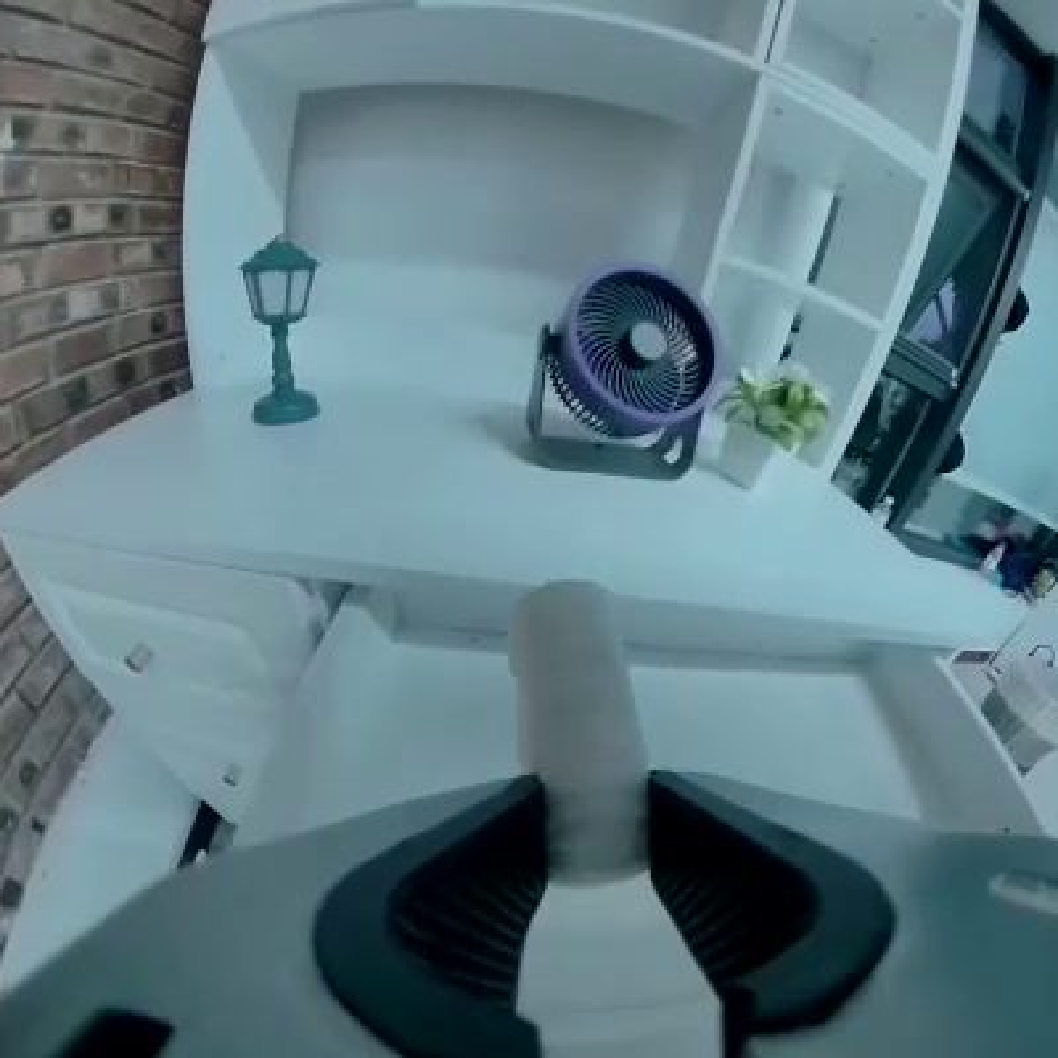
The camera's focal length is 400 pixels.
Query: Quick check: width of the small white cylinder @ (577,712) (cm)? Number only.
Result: 3.3
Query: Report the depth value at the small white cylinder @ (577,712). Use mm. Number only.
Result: 103
